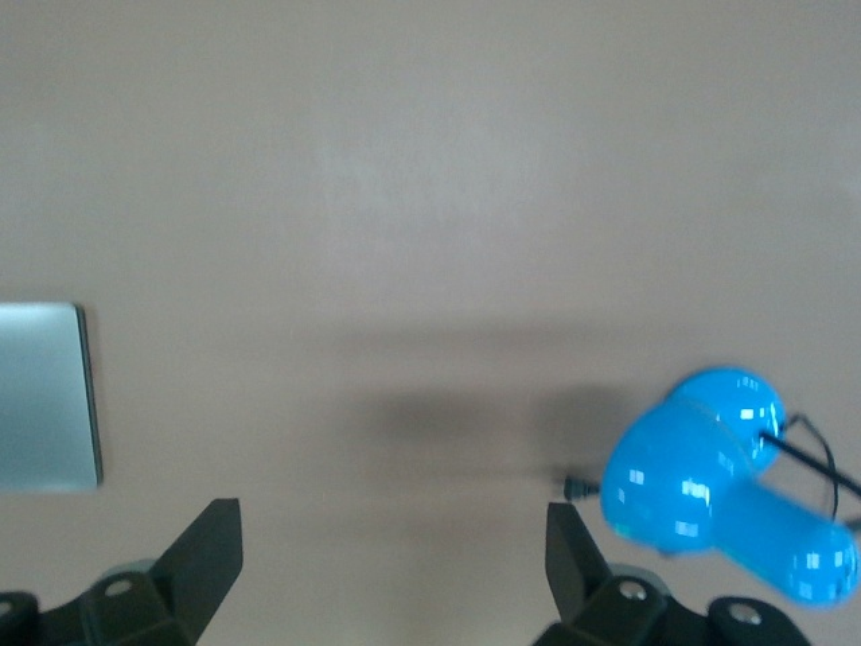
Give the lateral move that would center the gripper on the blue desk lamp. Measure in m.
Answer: 0.172 m to the right.
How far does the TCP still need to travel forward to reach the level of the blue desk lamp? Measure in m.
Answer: ~0.161 m.
